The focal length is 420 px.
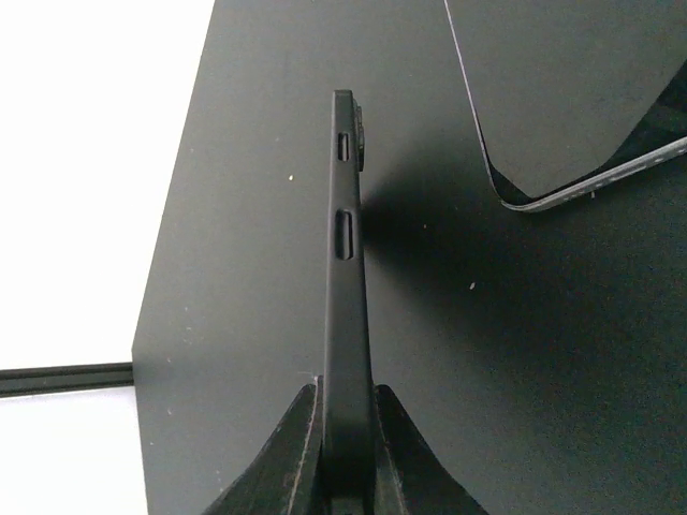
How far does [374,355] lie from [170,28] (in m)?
0.43

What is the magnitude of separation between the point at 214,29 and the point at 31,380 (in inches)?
22.47

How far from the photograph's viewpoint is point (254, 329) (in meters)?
0.29

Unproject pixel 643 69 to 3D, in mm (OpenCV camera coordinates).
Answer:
(73, -46, 101)

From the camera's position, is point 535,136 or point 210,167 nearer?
point 535,136

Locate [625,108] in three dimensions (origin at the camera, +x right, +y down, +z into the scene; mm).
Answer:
(70, -38, 104)

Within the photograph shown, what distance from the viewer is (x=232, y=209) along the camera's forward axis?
1.114ft

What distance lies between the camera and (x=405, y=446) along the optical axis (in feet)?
0.21

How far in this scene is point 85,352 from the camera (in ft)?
2.17

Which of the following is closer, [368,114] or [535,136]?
[535,136]

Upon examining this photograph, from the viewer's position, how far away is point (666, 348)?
0.10m

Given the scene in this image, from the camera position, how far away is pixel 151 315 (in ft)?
1.85

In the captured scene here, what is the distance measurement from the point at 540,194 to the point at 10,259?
61.4cm

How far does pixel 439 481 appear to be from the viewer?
0.06 meters

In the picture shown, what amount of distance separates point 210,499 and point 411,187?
307mm

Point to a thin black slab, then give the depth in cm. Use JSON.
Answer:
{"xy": [347, 321], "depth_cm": 7.8}

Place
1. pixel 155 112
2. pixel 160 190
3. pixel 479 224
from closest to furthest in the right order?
pixel 479 224 → pixel 155 112 → pixel 160 190

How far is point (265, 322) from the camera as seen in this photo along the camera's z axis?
10.80 inches
